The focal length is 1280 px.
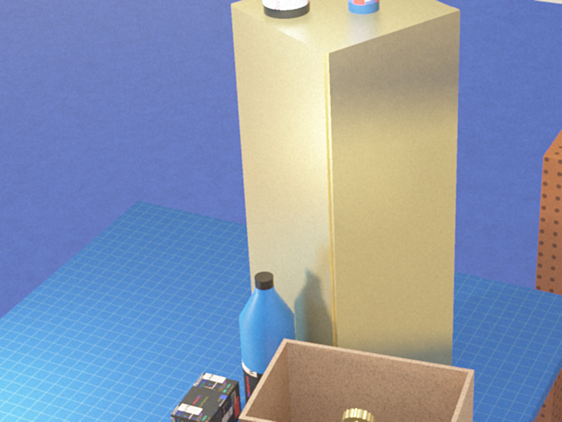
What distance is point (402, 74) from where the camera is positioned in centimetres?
184.7

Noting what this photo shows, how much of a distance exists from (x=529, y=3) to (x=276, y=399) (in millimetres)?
4566

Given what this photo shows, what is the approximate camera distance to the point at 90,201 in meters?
4.708

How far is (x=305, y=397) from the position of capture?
6.660 ft

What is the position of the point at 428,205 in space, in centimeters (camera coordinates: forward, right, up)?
(199.2, 23.1, 0.9)

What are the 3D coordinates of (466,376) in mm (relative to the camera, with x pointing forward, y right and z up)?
(1903, 277, -247)

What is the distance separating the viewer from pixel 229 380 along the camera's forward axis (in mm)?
2149

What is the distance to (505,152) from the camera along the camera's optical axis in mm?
4882

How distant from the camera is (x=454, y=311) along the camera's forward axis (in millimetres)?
2419

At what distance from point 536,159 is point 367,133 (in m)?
3.084

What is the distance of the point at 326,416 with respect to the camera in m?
2.035

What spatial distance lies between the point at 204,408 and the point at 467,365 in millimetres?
496

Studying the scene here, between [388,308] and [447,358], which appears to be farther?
[447,358]

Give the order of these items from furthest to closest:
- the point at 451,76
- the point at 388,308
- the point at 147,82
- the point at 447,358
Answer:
the point at 147,82, the point at 447,358, the point at 388,308, the point at 451,76

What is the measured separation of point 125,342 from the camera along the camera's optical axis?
238.6 cm

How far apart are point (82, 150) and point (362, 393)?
3.258 metres

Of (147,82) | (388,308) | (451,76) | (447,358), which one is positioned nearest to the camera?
(451,76)

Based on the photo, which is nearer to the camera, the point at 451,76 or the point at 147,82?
the point at 451,76

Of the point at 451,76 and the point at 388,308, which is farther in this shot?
the point at 388,308

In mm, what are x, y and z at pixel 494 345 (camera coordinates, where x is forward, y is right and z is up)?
(2321, 389, -245)

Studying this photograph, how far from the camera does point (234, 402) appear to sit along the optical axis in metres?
2.144

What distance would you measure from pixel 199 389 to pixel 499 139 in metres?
3.064

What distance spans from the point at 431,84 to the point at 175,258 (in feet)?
2.979
